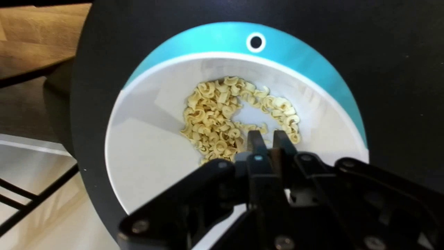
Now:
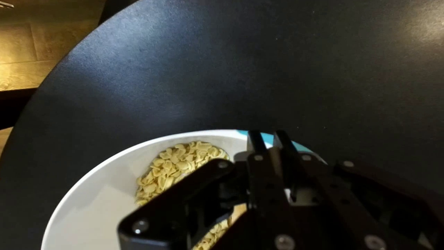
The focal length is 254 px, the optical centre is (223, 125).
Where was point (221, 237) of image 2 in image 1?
on the gripper
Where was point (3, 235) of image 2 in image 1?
[84, 103]
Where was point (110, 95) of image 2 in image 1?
out of view
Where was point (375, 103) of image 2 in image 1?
out of view
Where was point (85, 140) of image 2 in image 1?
[163, 25]
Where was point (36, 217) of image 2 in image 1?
[112, 94]
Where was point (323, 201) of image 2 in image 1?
on the gripper
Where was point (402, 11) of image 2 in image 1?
out of view
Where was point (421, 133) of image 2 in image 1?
out of view
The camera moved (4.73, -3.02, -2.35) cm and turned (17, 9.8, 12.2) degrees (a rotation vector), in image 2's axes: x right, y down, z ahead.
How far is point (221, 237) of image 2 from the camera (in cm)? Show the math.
Match in image 1: it moves with the camera, so can't triangulate
Estimated depth ~ 8.4 cm
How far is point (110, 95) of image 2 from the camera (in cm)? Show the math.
Match in image 1: out of view, so can't triangulate
Estimated depth ~ 38.9 cm
